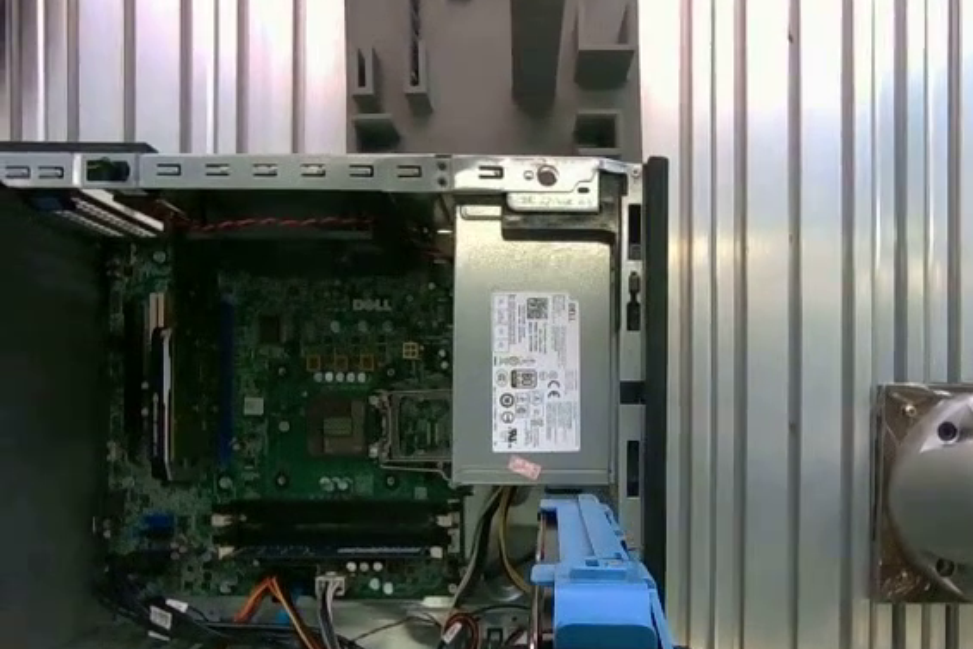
> Would the lens need a longer focus distance for the power supply than for the disk?
[A] yes
[B] no
A
> If the disk were picked up and set down right beside the power supply, would it have moved mostly away from the camera or toward the camera?
[A] toward the camera
[B] away from the camera
B
